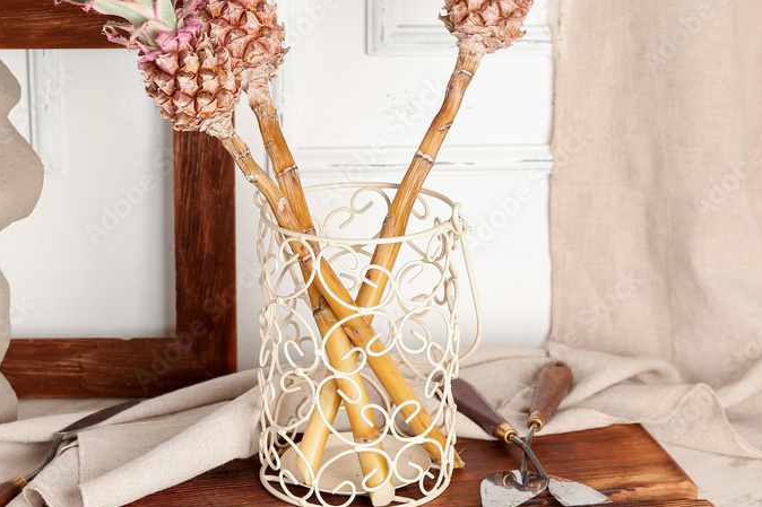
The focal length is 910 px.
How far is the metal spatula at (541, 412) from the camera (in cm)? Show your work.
Opposite edges: (548, 364), (591, 504)
Actual size ~ 14.8 cm
Size in pixels = sqrt((591 - 548)**2 + (504 - 364)**2) = 146 px
Depth = focal length * actual size / size in pixels = 910 * 14.8 / 146 = 92.2 cm
